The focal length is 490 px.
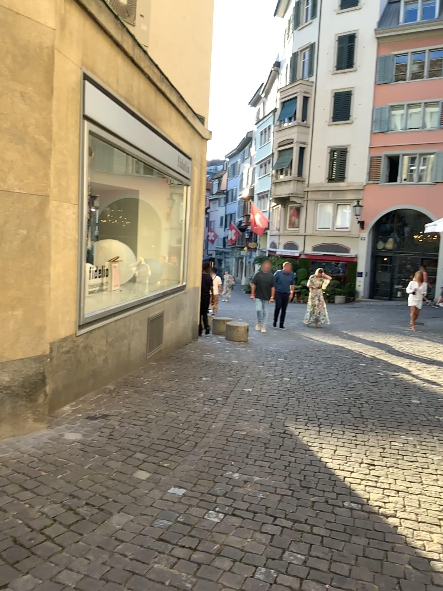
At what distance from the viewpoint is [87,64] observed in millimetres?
4523

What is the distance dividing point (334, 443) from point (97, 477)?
6.64 feet

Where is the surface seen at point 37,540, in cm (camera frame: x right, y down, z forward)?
(-88, 121, 238)

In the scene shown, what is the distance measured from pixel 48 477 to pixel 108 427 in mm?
1050

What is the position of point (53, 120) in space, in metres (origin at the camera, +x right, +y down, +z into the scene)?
(-1.26, -1.27, 3.71)

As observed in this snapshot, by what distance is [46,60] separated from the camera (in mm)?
3562

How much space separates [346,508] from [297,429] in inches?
57.6

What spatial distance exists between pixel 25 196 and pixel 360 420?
3592 mm

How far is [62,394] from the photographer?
14.4ft

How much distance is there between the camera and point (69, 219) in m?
4.30

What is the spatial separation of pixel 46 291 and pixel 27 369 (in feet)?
1.99

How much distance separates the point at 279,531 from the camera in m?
2.66

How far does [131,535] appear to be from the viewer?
8.21 feet

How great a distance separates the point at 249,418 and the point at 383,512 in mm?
1881

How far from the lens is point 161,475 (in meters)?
3.26

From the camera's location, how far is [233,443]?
13.1ft

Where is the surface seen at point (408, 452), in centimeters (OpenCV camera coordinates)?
(152, 132, 401)

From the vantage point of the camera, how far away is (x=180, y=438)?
400 centimetres
